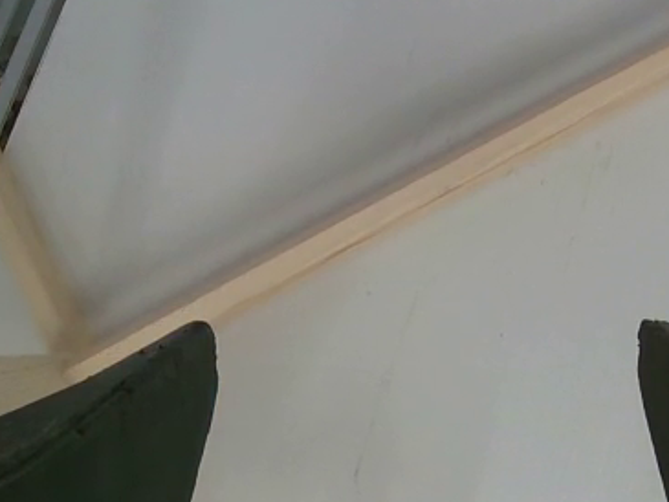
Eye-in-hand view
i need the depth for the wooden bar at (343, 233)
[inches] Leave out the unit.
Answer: 13.1
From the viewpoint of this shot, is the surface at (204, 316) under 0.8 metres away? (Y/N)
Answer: Y
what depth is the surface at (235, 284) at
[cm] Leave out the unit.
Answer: 34.1
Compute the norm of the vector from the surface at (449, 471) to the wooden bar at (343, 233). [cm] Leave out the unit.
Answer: 12.5
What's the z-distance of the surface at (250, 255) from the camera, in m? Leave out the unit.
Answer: 0.364
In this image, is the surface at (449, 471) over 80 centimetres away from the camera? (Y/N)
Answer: N
